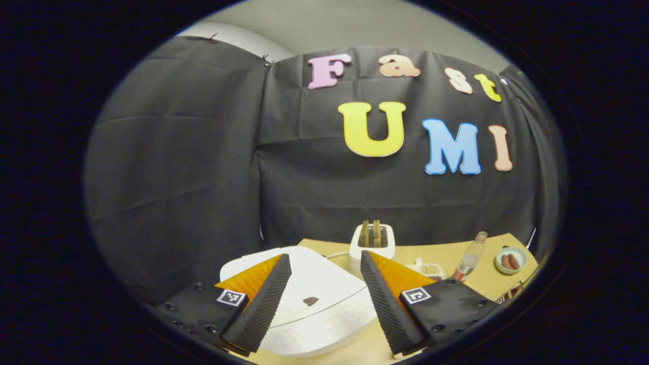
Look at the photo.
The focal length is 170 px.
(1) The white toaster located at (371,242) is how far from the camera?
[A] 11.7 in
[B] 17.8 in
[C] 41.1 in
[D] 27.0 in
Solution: B
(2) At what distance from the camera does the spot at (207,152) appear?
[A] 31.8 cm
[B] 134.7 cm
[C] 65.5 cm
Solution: C
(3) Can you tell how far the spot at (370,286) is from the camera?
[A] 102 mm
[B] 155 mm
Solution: A
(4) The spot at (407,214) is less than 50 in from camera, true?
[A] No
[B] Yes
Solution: B
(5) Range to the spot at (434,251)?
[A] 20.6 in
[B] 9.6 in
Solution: A
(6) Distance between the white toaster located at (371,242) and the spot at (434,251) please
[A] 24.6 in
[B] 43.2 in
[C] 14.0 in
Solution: C
